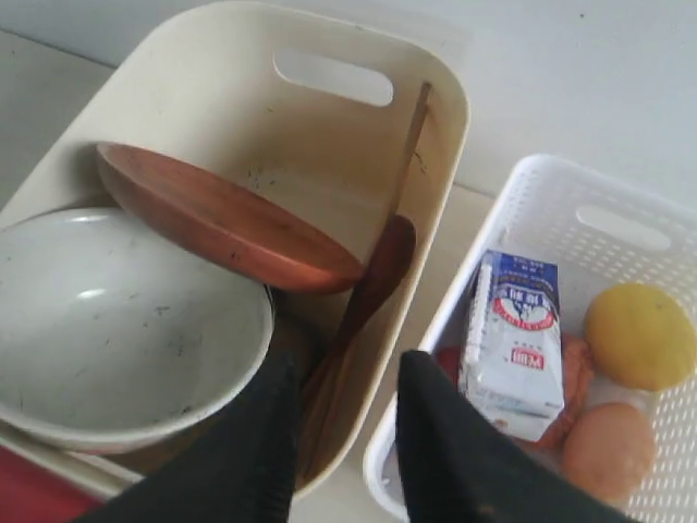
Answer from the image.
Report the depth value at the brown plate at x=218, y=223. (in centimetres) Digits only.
21.2
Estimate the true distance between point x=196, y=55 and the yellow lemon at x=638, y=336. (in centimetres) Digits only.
29.5
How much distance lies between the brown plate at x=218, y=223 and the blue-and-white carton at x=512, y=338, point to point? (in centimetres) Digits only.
16.5
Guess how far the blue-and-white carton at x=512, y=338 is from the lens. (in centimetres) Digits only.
28.3
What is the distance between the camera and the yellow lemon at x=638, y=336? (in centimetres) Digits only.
29.9
